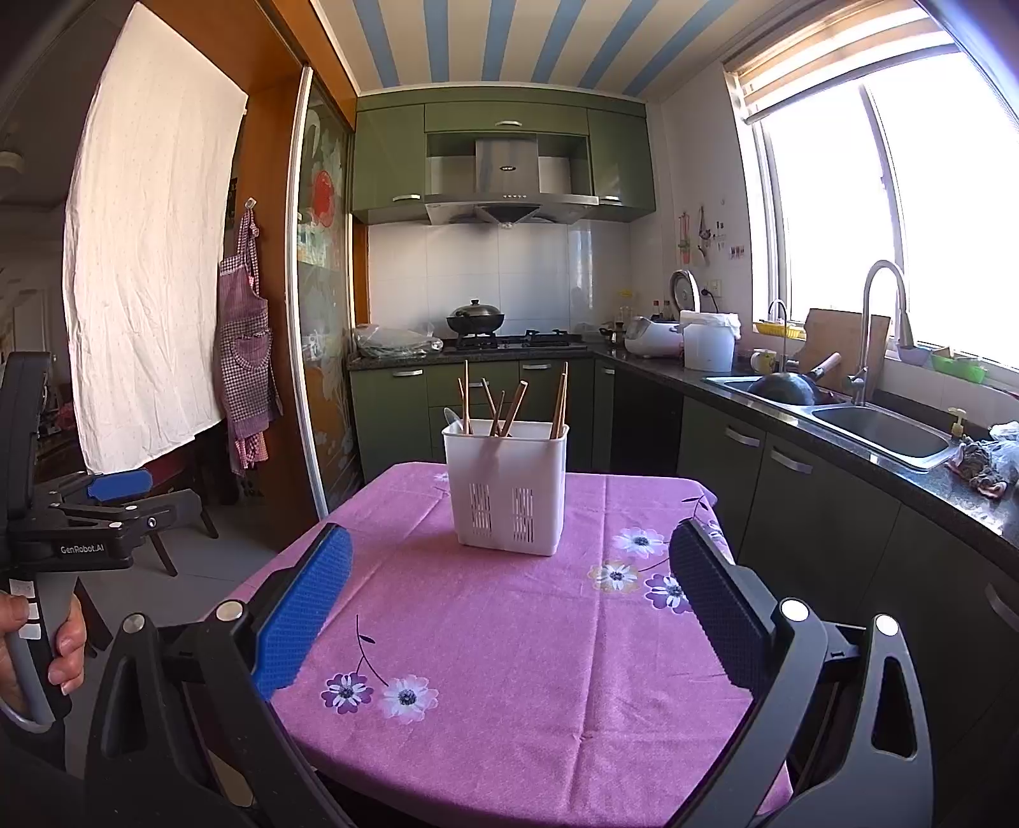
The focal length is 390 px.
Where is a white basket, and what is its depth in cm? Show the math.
Location: (507, 484)
Opposite edges: (449, 483), (563, 490)
Apparent size = √((563 − 449)² + (490 − 483)²) = 114 px
Real size ≈ 14.1 cm
Depth = focal length × real size / apparent size = 390 × 14.1 / 114 = 48.2 cm
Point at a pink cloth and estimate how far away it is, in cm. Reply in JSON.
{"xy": [560, 688], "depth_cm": 27.8}
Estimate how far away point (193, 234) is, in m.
0.931
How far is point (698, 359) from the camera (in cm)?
134.6
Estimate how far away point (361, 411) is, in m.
1.976
